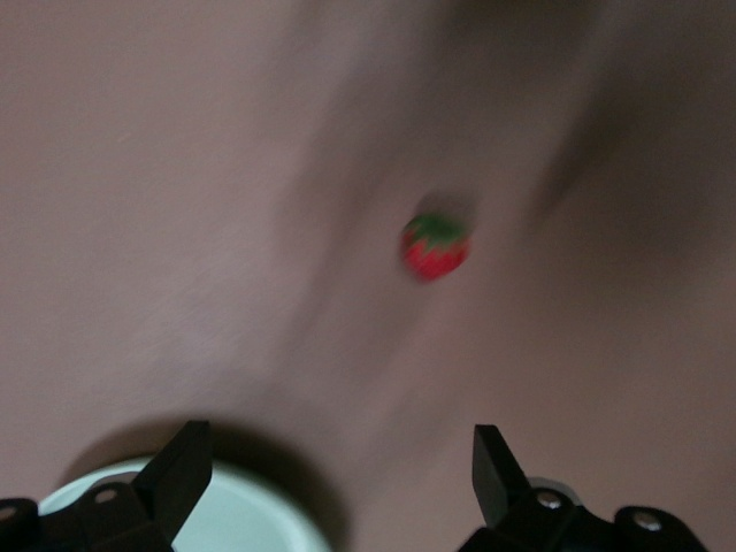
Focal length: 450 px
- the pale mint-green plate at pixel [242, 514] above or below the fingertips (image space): below
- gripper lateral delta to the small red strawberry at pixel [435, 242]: right by 0.042 m
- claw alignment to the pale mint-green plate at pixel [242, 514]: left by 0.073 m; down by 0.097 m
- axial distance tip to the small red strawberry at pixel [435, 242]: 0.064 m
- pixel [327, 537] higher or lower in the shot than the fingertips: lower
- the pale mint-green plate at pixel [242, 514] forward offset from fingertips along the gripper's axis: 0.110 m
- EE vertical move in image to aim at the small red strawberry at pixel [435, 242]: up
